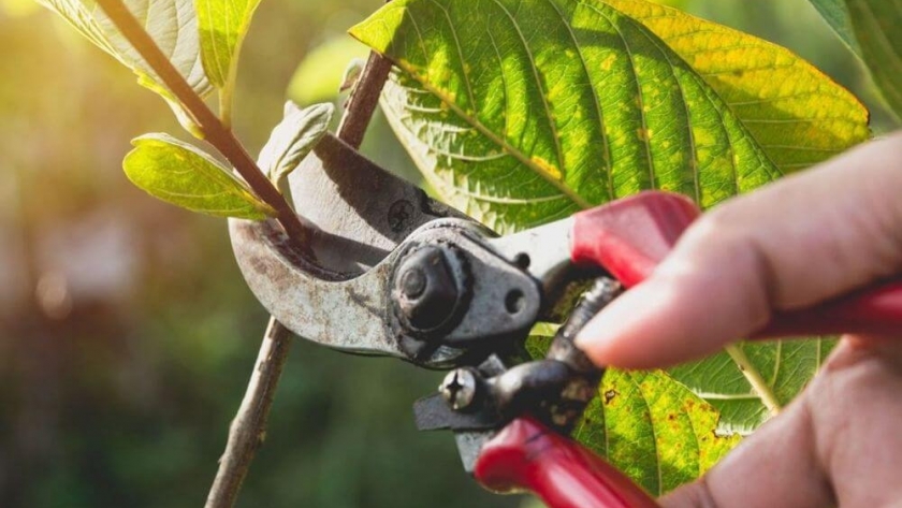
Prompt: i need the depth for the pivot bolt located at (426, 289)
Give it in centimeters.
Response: Roughly 32.0 cm.

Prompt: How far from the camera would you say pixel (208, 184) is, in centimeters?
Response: Roughly 33.2 cm.

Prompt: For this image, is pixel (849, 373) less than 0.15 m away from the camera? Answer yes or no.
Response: No.

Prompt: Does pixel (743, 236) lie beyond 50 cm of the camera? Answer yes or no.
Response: No.

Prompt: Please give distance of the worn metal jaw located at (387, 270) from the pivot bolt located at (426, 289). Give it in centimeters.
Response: Roughly 1.8 cm.

